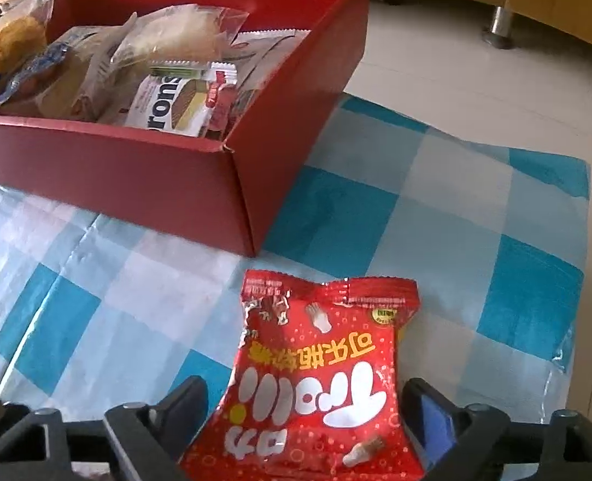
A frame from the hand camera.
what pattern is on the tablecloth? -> blue and white checks
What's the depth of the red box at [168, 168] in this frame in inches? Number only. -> 5.7
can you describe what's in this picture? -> a black gripper is around a red snack packet on a checked cloth, with an open red box of packaged snacks behind it.
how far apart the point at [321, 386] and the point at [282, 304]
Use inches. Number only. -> 1.3
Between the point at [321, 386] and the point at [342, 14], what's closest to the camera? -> point at [321, 386]
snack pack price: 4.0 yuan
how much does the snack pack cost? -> the snack pack costs 4.0 yuan.
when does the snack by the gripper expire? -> i can't tell its expiry date from this photo.
